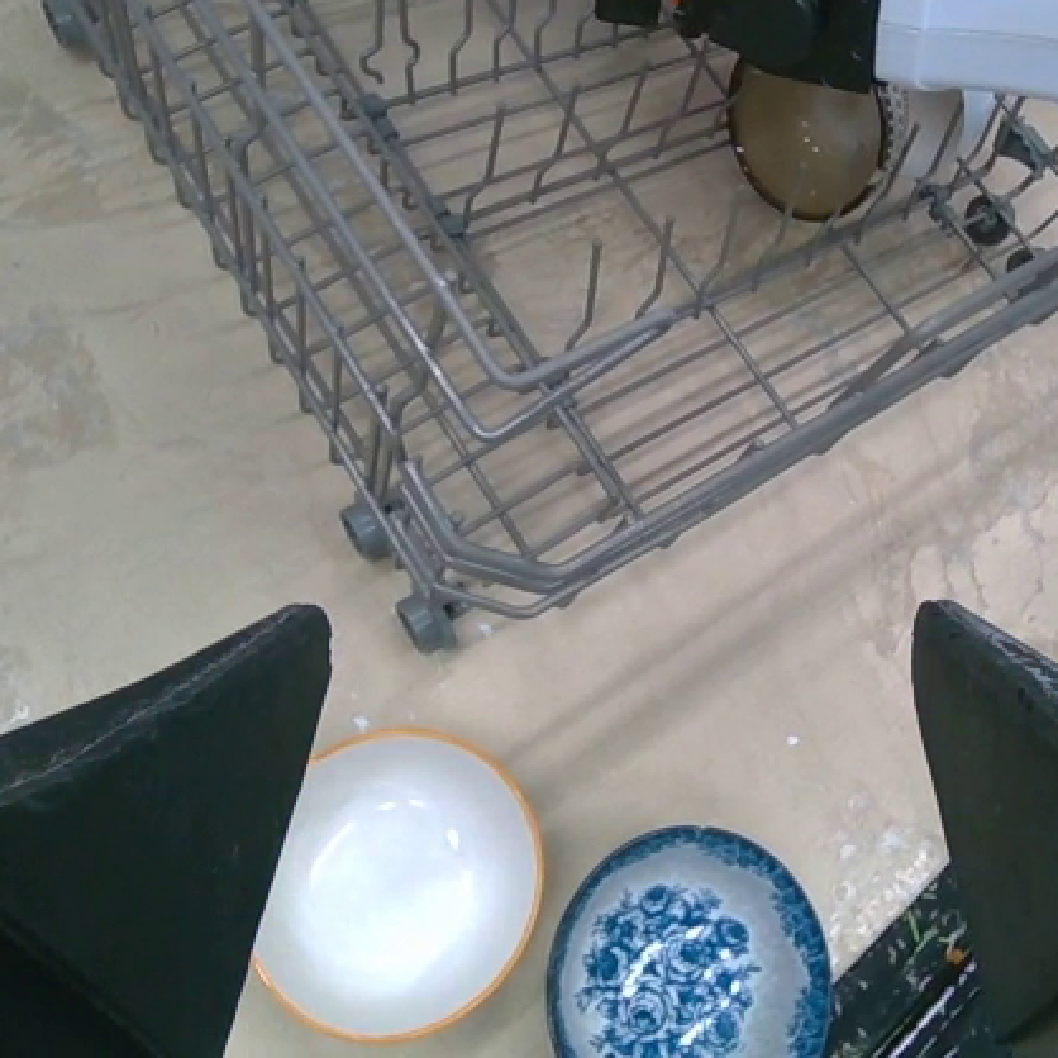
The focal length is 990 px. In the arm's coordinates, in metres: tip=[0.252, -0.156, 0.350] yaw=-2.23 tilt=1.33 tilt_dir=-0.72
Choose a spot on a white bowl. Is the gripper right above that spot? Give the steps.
White bowl: at (403, 899)
Going straight down, the gripper lands at: (442, 856)
Gap right in the image ~ -0.014 m
Gap up in the image ~ -0.017 m
Image right, in the arm's axes = (cos(yaw), sin(yaw)) = (cos(-2.23), sin(-2.23)) = (-0.612, -0.790)
Image up, in the arm's axes = (-sin(yaw), cos(yaw)) = (0.790, -0.612)
Move = gap right * image right + gap up * image up = -0.014 * (-0.612, -0.790) + (-0.017) * (0.790, -0.612) = (-0.005, 0.021) m
Target = tip + move = (0.252, -0.156) + (-0.005, 0.021) = (0.247, -0.135) m
Length of the move = sqrt((-0.005)**2 + 0.021**2) = 0.022 m
Lined up (within 0.02 m)? 0.022 >= 0.02, so no
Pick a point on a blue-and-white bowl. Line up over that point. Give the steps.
Blue-and-white bowl: at (692, 955)
Going straight down, the gripper lands at: (442, 856)
Gap right in the image ~ 0.114 m
Gap up in the image ~ -0.037 m
Image right, in the arm's axes = (cos(yaw), sin(yaw)) = (cos(-2.23), sin(-2.23)) = (-0.612, -0.790)
Image up, in the arm's axes = (-sin(yaw), cos(yaw)) = (0.790, -0.612)
Move = gap right * image right + gap up * image up = 0.114 * (-0.612, -0.790) + (-0.037) * (0.790, -0.612) = (-0.099, -0.067) m
Target = tip + move = (0.252, -0.156) + (-0.099, -0.067) = (0.153, -0.223) m
Length of the move = sqrt((-0.099)**2 + (-0.067)**2) = 0.120 m
Lined up before the move (within 0.02 m)? 0.120 >= 0.02, so no
